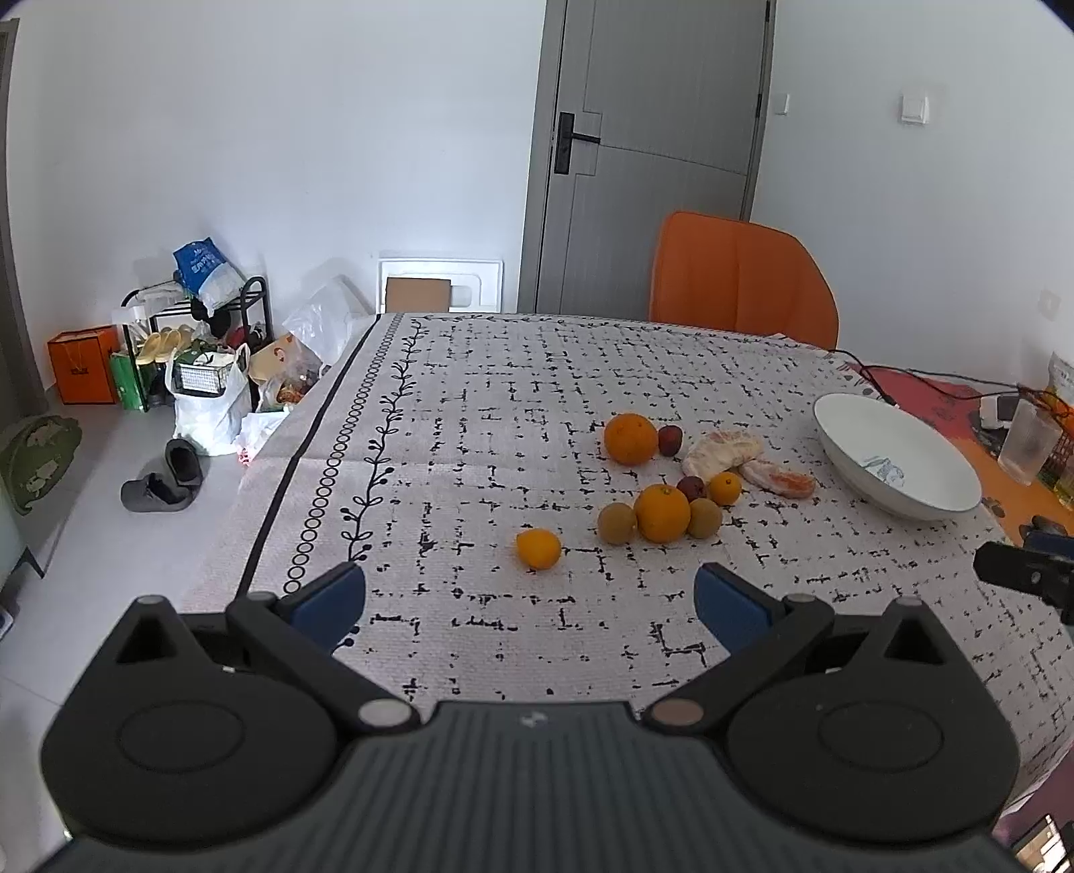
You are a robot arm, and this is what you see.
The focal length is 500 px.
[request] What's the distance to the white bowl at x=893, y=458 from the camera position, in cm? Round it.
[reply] 44 cm
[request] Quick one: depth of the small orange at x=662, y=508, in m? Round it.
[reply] 0.31 m
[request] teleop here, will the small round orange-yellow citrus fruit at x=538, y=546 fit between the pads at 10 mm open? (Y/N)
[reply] N
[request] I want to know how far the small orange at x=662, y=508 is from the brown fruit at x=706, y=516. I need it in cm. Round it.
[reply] 4 cm
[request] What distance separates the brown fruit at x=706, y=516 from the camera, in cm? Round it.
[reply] 32 cm
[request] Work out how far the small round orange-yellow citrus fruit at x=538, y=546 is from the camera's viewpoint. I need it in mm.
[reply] 289 mm
